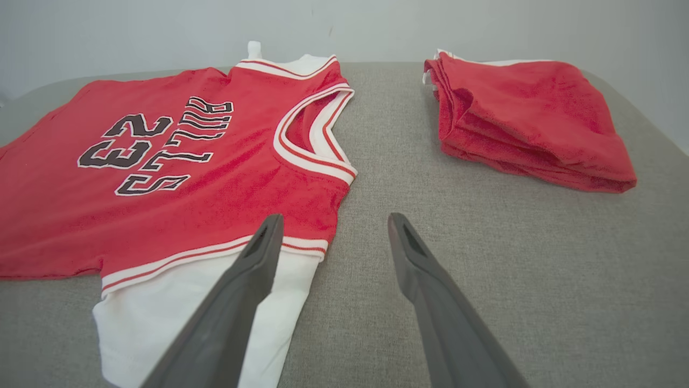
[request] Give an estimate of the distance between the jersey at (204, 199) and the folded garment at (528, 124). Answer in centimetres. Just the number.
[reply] 25.3
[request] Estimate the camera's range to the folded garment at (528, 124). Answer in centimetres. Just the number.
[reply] 18.7
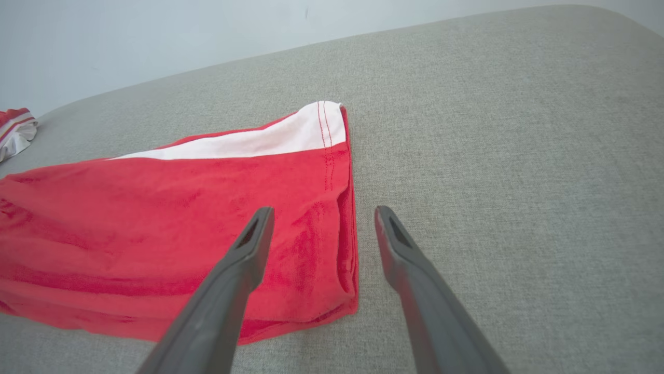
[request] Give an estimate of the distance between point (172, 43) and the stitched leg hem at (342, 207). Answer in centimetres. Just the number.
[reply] 59.7
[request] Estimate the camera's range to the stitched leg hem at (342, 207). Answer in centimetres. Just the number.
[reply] 15.7
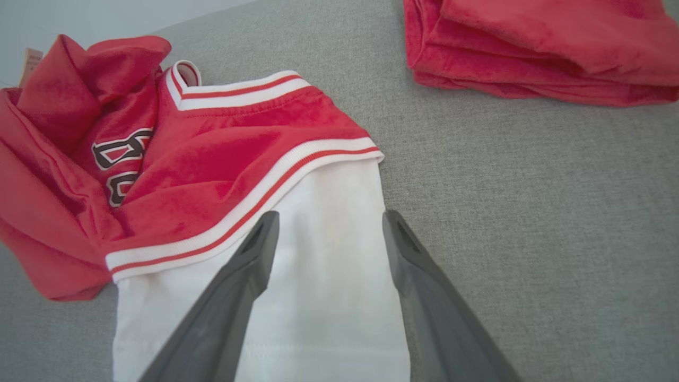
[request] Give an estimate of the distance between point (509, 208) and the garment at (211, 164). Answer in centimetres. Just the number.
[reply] 16.2
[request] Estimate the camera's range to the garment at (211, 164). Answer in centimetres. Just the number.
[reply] 14.6
